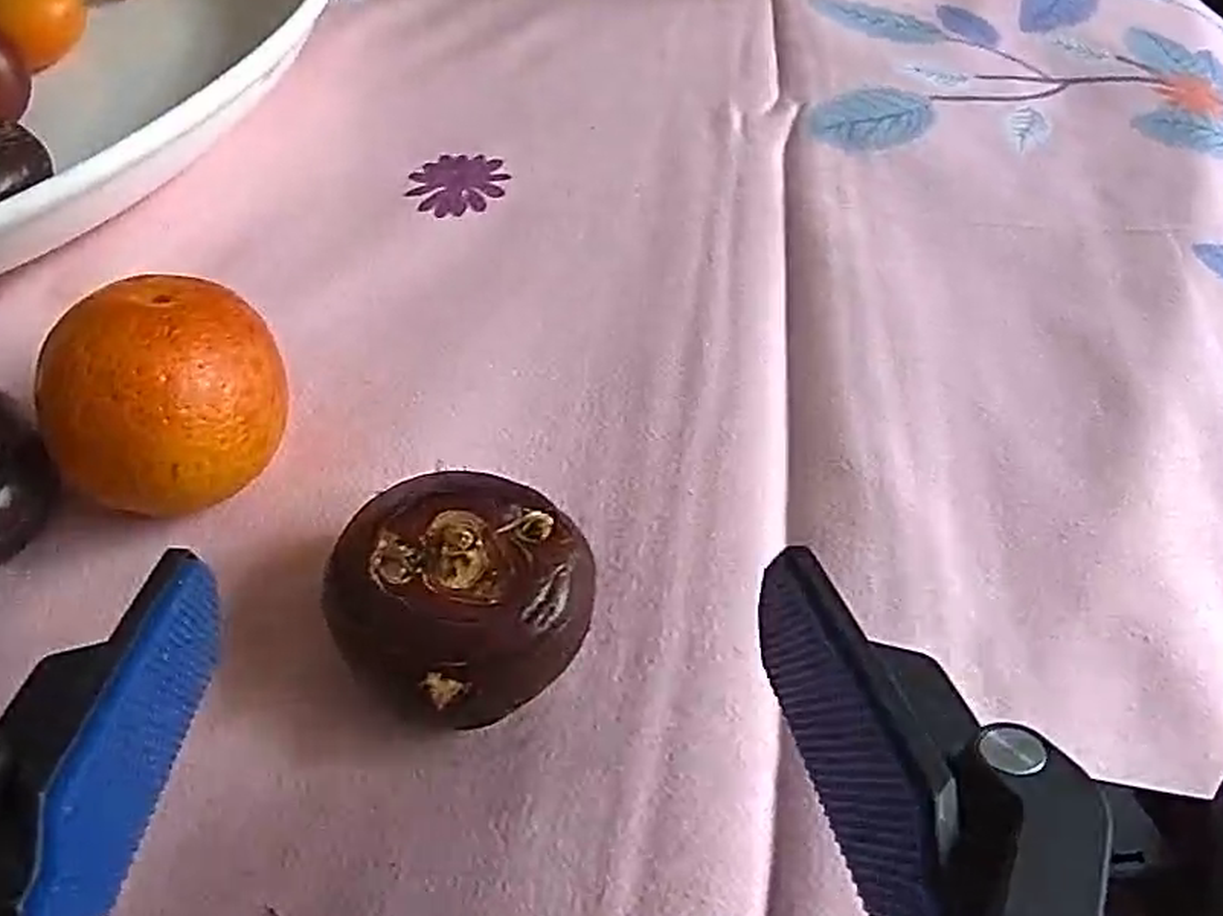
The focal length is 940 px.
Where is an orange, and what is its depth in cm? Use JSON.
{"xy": [160, 378], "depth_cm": 14.5}
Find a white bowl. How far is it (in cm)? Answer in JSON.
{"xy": [168, 63], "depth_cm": 29.0}
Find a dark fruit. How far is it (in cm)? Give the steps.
Position in the image: (456, 586)
Edges: (362, 510), (559, 676)
Span in pixels = √((559 − 362)² + (676 − 510)²) = 258 px
True span ≈ 3.9 cm
Depth = focal length × true span ÷ span in pixels = 940 × 3.9 ÷ 258 = 14.2 cm
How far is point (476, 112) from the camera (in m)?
0.258
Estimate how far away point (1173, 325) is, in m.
0.169
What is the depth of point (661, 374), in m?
0.183
